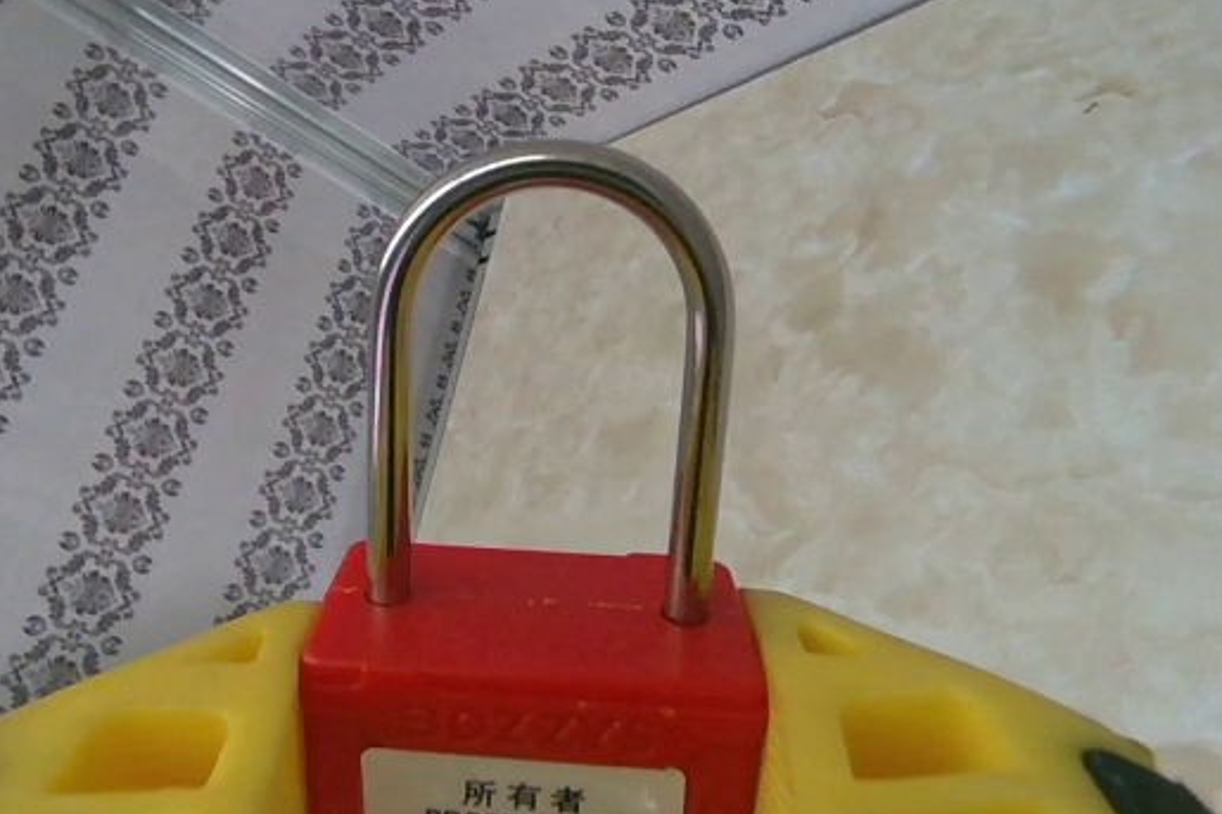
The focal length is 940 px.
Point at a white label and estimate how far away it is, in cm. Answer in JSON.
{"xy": [437, 808], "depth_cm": 7.7}
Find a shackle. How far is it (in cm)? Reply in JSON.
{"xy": [601, 172], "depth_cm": 7.2}
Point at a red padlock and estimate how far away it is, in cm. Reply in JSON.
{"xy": [518, 708], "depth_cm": 7.4}
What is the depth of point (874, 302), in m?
0.507
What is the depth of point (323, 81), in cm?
80.6
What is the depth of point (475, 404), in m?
0.767
